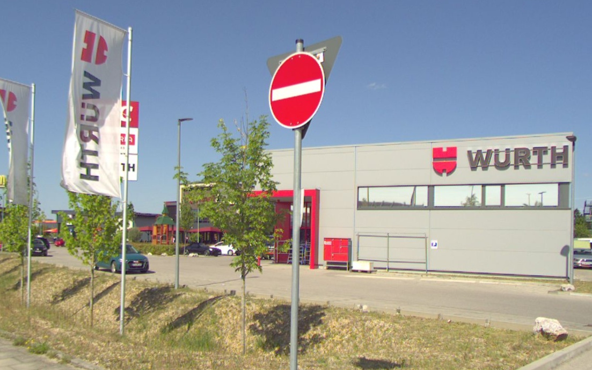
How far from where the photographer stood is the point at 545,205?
26.1 m

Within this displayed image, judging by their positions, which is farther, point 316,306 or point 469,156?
point 469,156

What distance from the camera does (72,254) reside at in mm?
15379

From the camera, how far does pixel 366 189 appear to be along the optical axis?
96.8 feet

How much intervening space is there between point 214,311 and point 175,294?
2.72m

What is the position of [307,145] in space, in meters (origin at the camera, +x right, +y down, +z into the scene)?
(0.59, -2.15, 30.98)

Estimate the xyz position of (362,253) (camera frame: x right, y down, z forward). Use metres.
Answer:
(3.58, 3.59, 29.13)

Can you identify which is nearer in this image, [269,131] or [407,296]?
[269,131]

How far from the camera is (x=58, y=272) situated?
87.2ft

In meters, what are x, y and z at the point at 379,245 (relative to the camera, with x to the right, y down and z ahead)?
(4.43, 3.12, 28.84)

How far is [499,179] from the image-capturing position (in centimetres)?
2685

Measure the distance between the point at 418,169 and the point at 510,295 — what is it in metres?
11.4

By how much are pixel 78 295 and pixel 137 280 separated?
2.56m

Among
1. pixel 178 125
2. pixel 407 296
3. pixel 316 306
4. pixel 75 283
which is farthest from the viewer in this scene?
pixel 75 283

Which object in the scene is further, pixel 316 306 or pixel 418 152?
pixel 418 152

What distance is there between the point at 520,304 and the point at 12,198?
16.0 meters

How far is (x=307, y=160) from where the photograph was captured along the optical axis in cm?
3085

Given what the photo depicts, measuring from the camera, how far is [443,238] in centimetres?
2761

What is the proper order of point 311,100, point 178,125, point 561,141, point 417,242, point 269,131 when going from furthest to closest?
point 417,242 > point 561,141 > point 178,125 > point 269,131 > point 311,100

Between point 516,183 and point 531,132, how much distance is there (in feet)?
7.89

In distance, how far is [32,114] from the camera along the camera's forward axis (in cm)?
1771

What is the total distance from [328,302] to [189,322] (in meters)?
4.02

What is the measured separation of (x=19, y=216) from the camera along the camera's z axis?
809 inches
